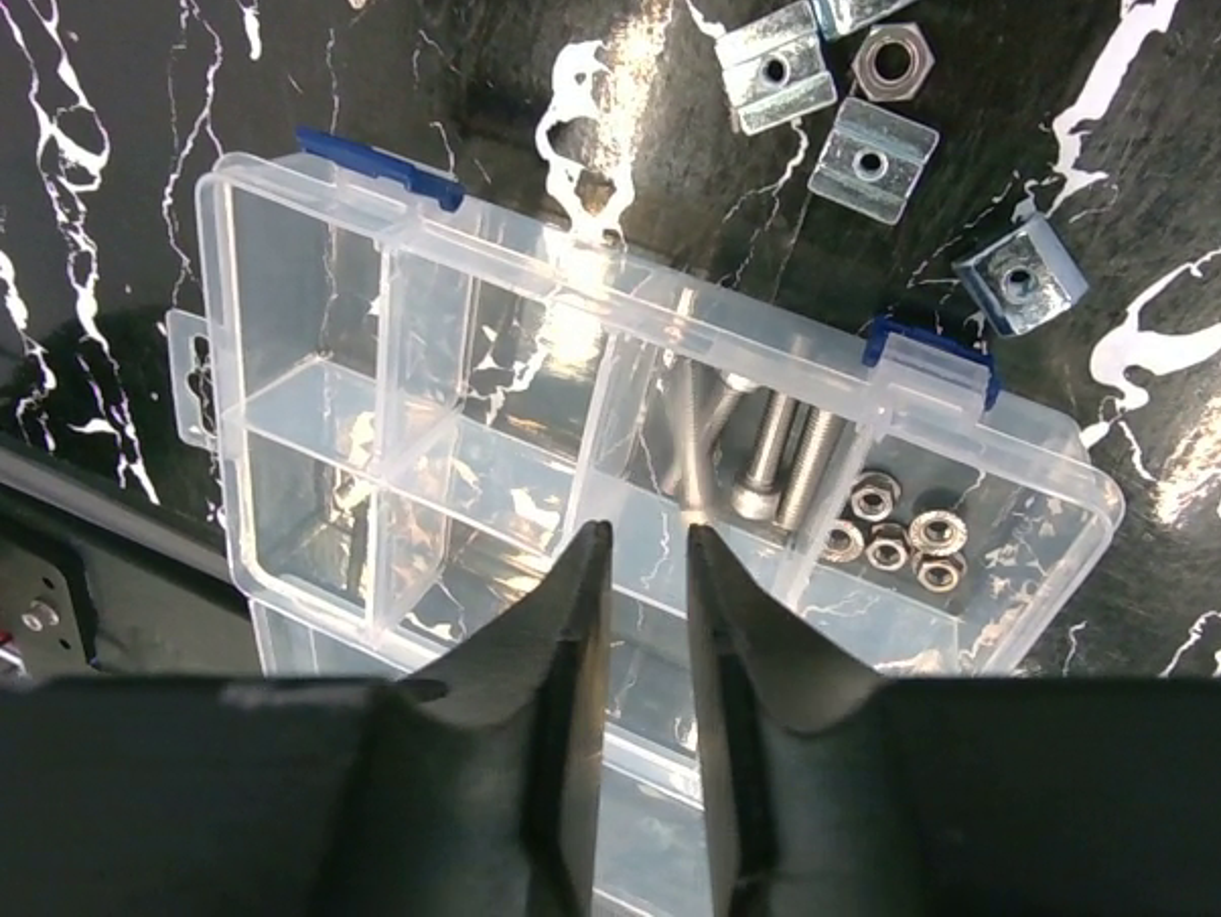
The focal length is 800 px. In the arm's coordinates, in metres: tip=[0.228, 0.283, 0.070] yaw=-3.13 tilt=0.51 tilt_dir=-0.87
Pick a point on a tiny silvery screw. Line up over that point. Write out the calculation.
Tiny silvery screw: pixel (755, 500)
Where the gripper would land: (725, 419)
Gap right in the picture ≈ 0.010 m
Gap up in the picture ≈ -0.017 m
Picture right, in the arm's axes = (cos(yaw), sin(yaw)) = (cos(-3.13), sin(-3.13)) = (-1.000, -0.012)
Picture up, in the arm's axes = (-sin(yaw), cos(yaw)) = (0.012, -1.000)
Move = gap right · picture right + gap up · picture up = 0.010 · (-1.000, -0.012) + (-0.017) · (0.012, -1.000) = (-0.010, 0.017) m
Target = tip + move = (0.228, 0.283) + (-0.010, 0.017) = (0.218, 0.300) m
Length of the move = √((-0.010)² + 0.017²) = 0.01972 m
Lined up before the move (within 0.02 m)? 0.01972 < 0.02, so yes
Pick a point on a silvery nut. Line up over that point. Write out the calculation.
Silvery nut: pixel (877, 491)
Where the gripper would land: (725, 419)
Gap right in the picture ≈ 0.038 m
Gap up in the picture ≈ -0.013 m
Picture right, in the arm's axes = (cos(yaw), sin(yaw)) = (cos(-3.13), sin(-3.13)) = (-1.000, -0.012)
Picture up, in the arm's axes = (-sin(yaw), cos(yaw)) = (0.012, -1.000)
Move = gap right · picture right + gap up · picture up = 0.038 · (-1.000, -0.012) + (-0.013) · (0.012, -1.000) = (-0.038, 0.013) m
Target = tip + move = (0.228, 0.283) + (-0.038, 0.013) = (0.190, 0.296) m
Length of the move = √((-0.038)² + 0.013²) = 0.040 m
Lined up before the move (within 0.02 m)? 0.040 ≥ 0.02, so no
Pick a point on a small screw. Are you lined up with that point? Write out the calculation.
Small screw: pixel (37, 617)
Where the gripper would land: (725, 419)
Gap right in the picture ≈ -0.314 m
Gap up in the picture ≈ -0.147 m
Picture right, in the arm's axes = (cos(yaw), sin(yaw)) = (cos(-3.13), sin(-3.13)) = (-1.000, -0.012)
Picture up, in the arm's axes = (-sin(yaw), cos(yaw)) = (0.012, -1.000)
Move = gap right · picture right + gap up · picture up = -0.314 · (-1.000, -0.012) + (-0.147) · (0.012, -1.000) = (0.312, 0.151) m
Target = tip + move = (0.228, 0.283) + (0.312, 0.151) = (0.540, 0.434) m
Length of the move = √(0.312² + 0.151²) = 0.347 m
Lined up (within 0.02 m)? 0.347 ≥ 0.02, so no
